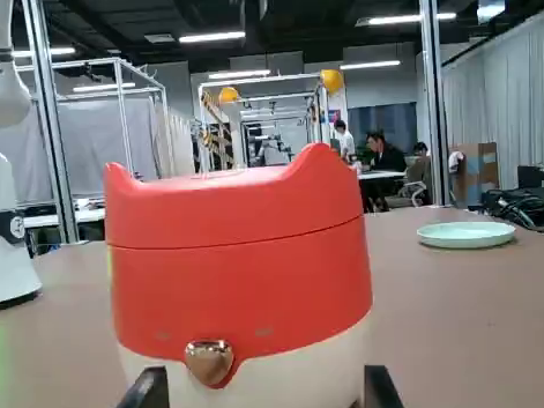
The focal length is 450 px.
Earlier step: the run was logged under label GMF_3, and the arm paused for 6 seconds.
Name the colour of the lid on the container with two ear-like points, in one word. Red
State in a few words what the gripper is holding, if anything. Nothing that can be seen
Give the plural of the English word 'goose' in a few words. The plural is geese
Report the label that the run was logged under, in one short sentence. The run was logged under the label GMF_3.
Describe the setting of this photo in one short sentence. It is a large indoor workspace with metal frames, ceiling lights and people in the background.
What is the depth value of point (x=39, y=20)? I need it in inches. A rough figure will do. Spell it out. Fifty-five inches.
